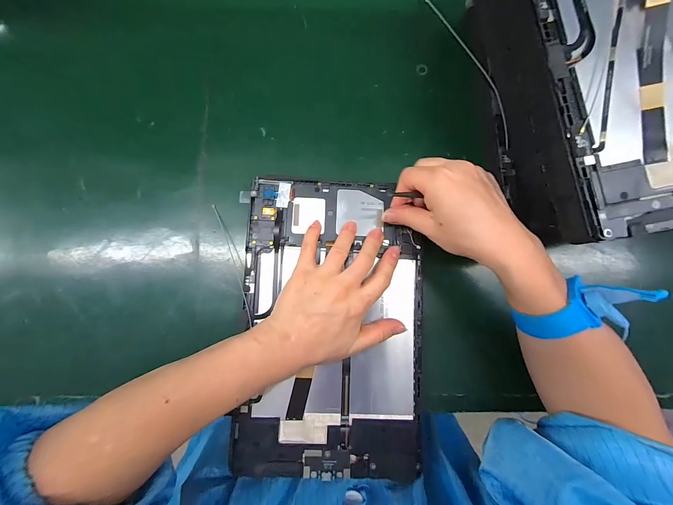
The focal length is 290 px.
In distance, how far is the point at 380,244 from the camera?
0.24 metres

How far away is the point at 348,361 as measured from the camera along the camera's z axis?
0.779 ft

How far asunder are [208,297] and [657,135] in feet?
1.10

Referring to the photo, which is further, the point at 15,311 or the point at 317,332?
the point at 15,311

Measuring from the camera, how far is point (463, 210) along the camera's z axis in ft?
0.60

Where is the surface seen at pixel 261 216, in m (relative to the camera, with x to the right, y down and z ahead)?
(-0.065, -0.031, 0.246)

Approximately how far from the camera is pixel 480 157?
26.0 centimetres

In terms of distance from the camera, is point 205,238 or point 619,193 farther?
point 205,238

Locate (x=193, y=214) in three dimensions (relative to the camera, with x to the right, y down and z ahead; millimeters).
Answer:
(-129, -34, 258)

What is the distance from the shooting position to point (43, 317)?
25.1 centimetres

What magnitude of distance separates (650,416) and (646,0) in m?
0.26

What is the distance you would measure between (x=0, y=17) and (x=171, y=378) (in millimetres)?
393

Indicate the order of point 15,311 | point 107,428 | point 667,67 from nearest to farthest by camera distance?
1. point 107,428
2. point 667,67
3. point 15,311

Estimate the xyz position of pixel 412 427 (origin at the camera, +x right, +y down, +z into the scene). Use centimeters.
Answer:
(6.1, 14.1, 23.1)

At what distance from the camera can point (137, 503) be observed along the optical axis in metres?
0.17

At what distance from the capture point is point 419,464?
0.23 meters

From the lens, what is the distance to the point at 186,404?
17.6 centimetres

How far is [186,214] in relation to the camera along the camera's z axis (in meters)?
0.26

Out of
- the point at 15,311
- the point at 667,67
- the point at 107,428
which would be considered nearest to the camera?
the point at 107,428

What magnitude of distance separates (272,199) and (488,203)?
167mm

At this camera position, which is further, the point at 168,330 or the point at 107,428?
the point at 168,330

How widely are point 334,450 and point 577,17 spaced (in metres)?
0.34

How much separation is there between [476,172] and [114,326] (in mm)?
318
